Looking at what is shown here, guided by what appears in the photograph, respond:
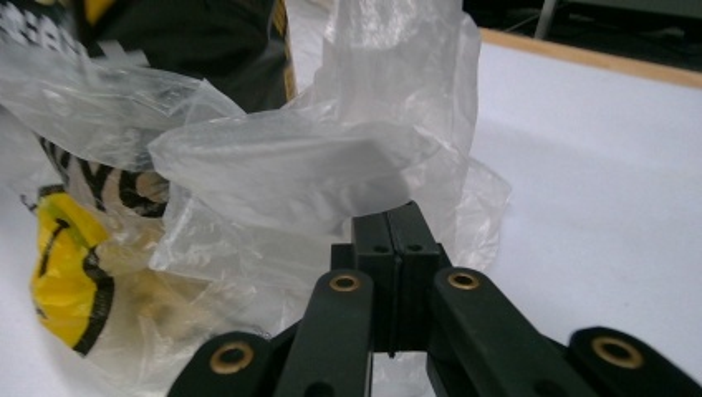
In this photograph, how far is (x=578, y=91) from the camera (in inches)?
10.51

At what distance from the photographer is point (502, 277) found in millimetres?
173

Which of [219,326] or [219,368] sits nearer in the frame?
[219,368]

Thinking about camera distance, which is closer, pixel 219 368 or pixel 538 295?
pixel 219 368

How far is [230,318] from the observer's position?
0.168 m

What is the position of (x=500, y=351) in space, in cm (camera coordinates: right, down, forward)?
(2.2, 2.3, 5.3)

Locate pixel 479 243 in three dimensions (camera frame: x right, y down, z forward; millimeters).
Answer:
(66, 24, 184)

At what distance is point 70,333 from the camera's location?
14.9 cm

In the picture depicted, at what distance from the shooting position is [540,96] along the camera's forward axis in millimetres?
267

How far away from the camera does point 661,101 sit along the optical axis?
0.250m

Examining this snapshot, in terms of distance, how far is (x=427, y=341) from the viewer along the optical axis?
0.262 feet

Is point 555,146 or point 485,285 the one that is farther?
point 555,146

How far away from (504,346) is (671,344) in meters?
0.146

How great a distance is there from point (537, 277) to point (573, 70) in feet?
0.667

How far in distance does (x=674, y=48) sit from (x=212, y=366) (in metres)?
2.026

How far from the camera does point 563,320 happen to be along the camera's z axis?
0.156 meters

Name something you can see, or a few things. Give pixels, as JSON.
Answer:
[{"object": "packet", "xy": [224, 42]}, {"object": "bag", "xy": [290, 157]}]

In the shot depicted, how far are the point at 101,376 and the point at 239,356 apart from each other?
0.147 metres
